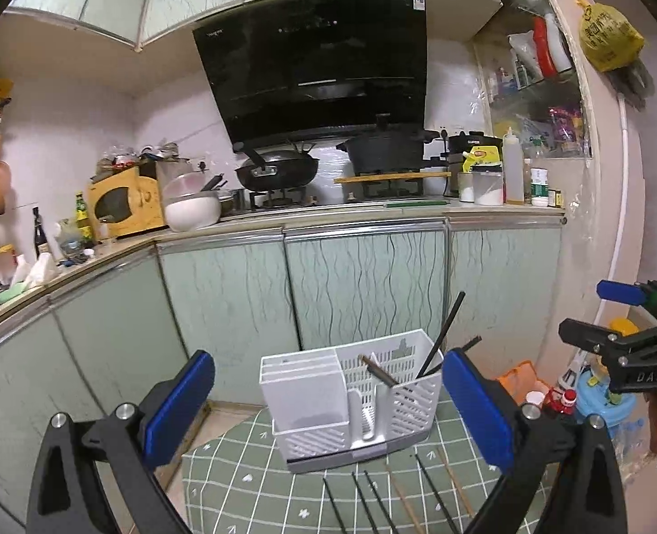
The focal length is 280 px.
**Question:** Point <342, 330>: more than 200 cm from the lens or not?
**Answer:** no

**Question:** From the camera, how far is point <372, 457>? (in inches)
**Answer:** Close to 14.2 in.

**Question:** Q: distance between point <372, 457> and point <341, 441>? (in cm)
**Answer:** 8.1 cm or so.

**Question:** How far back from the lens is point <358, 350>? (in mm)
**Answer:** Its depth is about 385 mm.

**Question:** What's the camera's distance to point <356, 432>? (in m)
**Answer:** 0.345 m from the camera.

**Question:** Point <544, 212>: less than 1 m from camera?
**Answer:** yes

